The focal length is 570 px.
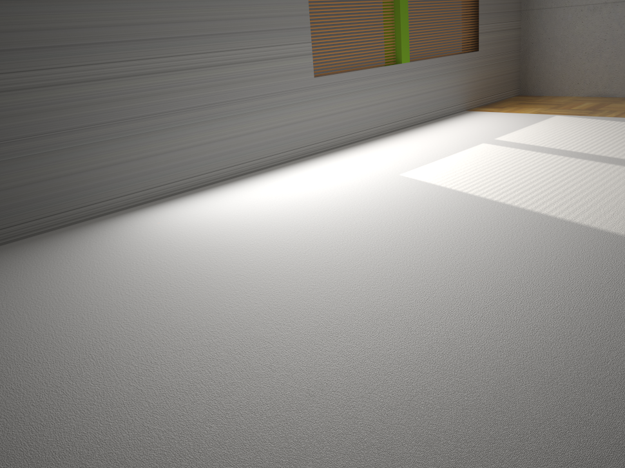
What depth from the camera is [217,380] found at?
1863 mm

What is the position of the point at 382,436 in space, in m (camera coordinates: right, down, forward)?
(0.19, 0.54, 1.56)

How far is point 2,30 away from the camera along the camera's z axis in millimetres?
3065

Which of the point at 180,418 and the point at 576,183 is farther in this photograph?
the point at 576,183

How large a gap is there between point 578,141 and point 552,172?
1.07 meters

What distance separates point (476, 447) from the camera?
1498 millimetres

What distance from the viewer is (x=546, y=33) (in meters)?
7.08

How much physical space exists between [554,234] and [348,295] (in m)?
1.16

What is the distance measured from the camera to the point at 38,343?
2.18 m

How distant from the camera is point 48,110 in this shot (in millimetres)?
3328

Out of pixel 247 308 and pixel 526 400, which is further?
pixel 247 308

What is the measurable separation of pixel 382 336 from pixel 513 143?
132 inches

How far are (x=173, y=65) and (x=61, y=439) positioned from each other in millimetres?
2812

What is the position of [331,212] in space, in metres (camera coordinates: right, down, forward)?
(0.11, -0.13, 3.42)

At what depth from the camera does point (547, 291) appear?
226cm

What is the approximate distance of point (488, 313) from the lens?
2.13 m

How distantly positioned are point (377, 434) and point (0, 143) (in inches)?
108

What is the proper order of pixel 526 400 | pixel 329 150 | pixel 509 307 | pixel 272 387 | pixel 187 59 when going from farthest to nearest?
1. pixel 329 150
2. pixel 187 59
3. pixel 509 307
4. pixel 272 387
5. pixel 526 400

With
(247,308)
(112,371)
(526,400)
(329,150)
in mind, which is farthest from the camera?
(329,150)

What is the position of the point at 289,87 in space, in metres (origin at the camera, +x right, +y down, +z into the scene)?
(-0.19, -1.21, 4.64)

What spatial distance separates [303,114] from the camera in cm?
481

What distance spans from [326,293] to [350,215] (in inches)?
40.0
